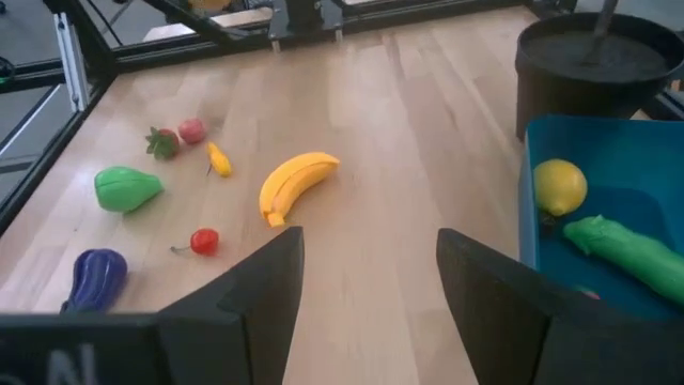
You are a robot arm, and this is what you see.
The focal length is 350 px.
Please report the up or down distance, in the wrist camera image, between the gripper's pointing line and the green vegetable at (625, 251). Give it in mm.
72 mm down
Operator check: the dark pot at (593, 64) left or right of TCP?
right
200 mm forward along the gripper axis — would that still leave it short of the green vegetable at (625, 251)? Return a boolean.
false
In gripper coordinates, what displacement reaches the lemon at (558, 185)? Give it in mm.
162 mm to the right; 37 mm down; 160 mm forward
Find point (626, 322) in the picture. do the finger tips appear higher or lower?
higher
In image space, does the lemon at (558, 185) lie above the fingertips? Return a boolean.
true
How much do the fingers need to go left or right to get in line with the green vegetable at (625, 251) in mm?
194 mm to the right
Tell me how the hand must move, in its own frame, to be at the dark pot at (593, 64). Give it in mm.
205 mm to the right; 53 mm up; 215 mm forward
